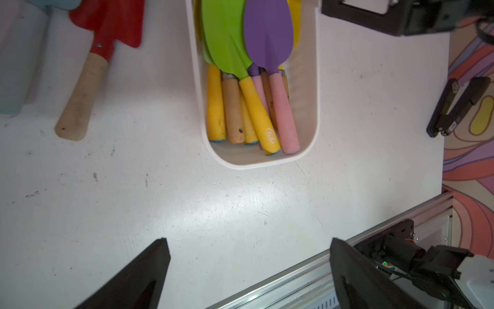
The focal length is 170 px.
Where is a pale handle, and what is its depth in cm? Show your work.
Pixel: (287, 130)
Edge pixels: (274, 73), (292, 153)
Size in the image = √((292 − 274)² + (153 − 73)²) = 82 px
Actual size ≈ 10.4 cm
Depth = focal length × actual size / size in the image = 170 × 10.4 / 82 = 21.6 cm
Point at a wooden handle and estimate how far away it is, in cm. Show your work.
Pixel: (71, 128)
Edge pixels: (66, 139), (103, 57)
Size in the image = √((103 − 66)² + (139 − 57)²) = 90 px
Actual size ≈ 9.0 cm
Depth = focal length × actual size / size in the image = 170 × 9.0 / 90 = 17.0 cm
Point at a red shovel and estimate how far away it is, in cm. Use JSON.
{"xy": [112, 17], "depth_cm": 19.9}
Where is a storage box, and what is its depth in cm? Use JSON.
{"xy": [244, 161], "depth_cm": 21.8}
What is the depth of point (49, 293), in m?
0.21
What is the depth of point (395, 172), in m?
0.42
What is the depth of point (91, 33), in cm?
19.9
